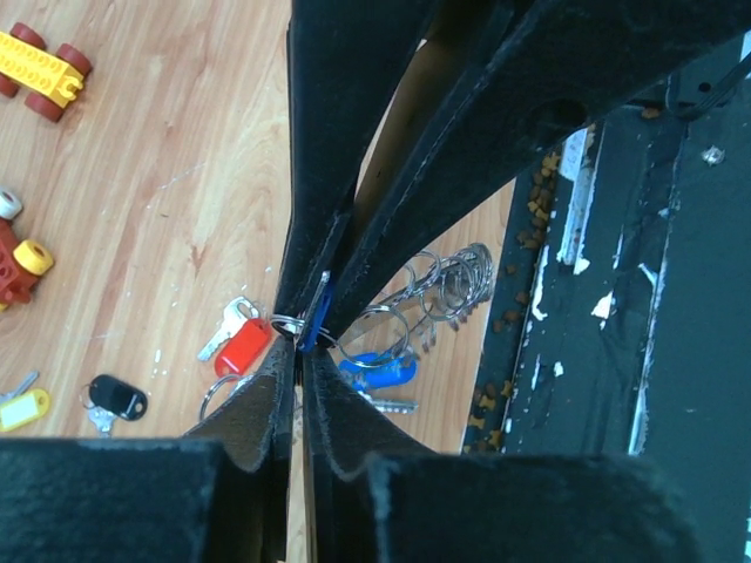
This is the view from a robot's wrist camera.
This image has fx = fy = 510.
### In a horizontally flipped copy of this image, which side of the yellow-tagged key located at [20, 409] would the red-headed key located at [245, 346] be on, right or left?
Left

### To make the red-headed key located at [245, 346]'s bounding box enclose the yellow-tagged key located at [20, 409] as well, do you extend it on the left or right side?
Left

